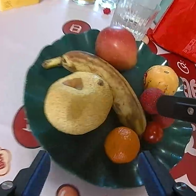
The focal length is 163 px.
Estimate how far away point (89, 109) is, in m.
0.152
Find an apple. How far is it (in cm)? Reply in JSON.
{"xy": [115, 48], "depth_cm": 20.0}
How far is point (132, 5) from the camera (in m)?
0.231
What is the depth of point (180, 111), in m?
0.108
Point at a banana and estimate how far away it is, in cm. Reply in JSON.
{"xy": [122, 92], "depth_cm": 18.9}
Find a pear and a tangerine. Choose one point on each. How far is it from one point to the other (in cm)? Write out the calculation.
Pear: at (77, 104), depth ≈ 14.8 cm
Tangerine: at (122, 144), depth ≈ 16.5 cm
Gap in the image plane ≈ 6.1 cm
Depth gap = 16.5 - 14.8 = 1.7 cm
Straight-line distance = sqrt(gap in the image plane^2 + depth gap^2) = sqrt(6.1^2 + 1.7^2) = 6.3 cm
